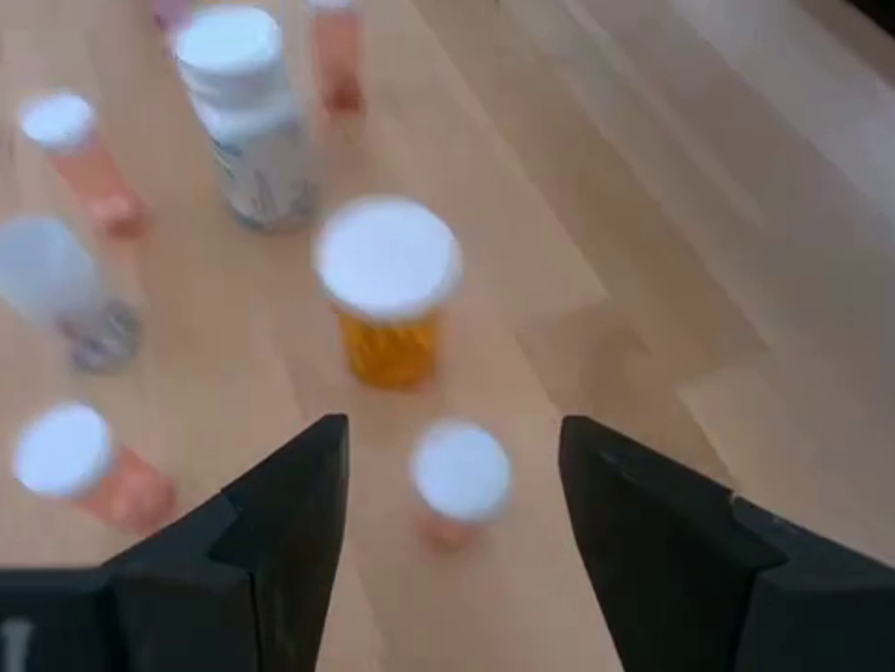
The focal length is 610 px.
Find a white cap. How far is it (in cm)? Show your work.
Pixel: (388, 251)
Edges: (316, 258), (459, 258)
Apparent span = 459 − 316 = 143 px
Real span ≈ 4.6 cm
Depth = focal length × real span ÷ apparent span = 610 × 4.6 ÷ 143 = 19.6 cm
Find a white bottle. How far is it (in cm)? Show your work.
Pixel: (247, 105)
Edges: (205, 129), (299, 104)
Apparent span = √((299 − 205)² + (129 − 104)²) = 97 px
Real span ≈ 3.8 cm
Depth = focal length × real span ÷ apparent span = 610 × 3.8 ÷ 97 = 23.9 cm
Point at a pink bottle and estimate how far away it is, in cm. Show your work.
Pixel: (334, 96)
Edges: (314, 57), (361, 55)
Apparent span = √((361 − 314)² + (57 − 55)²) = 47 px
Real span ≈ 2.3 cm
Depth = focal length × real span ÷ apparent span = 610 × 2.3 ÷ 47 = 29.9 cm
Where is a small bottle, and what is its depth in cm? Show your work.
Pixel: (56, 114)
Edges: (40, 97), (142, 230)
Apparent span = √((142 − 40)² + (230 − 97)²) = 168 px
Real span ≈ 6.8 cm
Depth = focal length × real span ÷ apparent span = 610 × 6.8 ÷ 168 = 24.7 cm
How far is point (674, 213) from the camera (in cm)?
28.5
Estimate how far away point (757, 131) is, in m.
0.310
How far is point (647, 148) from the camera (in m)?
0.305
